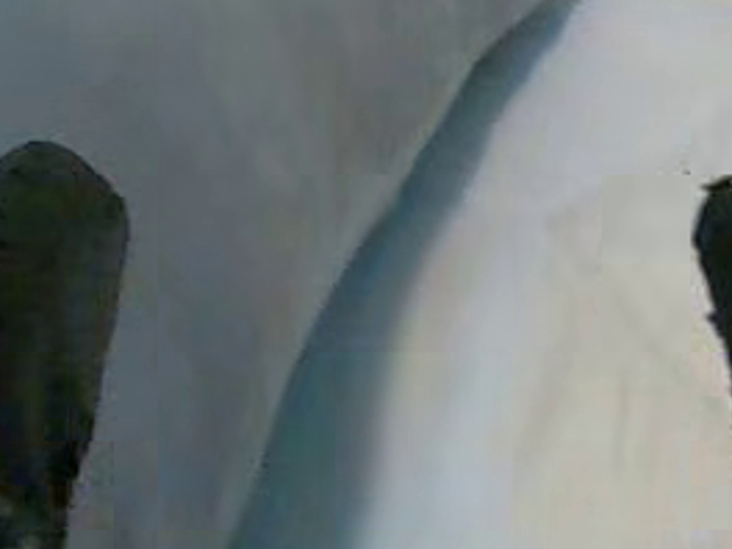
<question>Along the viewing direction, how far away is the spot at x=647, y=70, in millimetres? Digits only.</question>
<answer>290</answer>
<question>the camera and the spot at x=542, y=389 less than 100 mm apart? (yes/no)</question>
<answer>no</answer>
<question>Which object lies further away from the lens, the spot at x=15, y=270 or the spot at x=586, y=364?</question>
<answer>spot at x=586, y=364</answer>
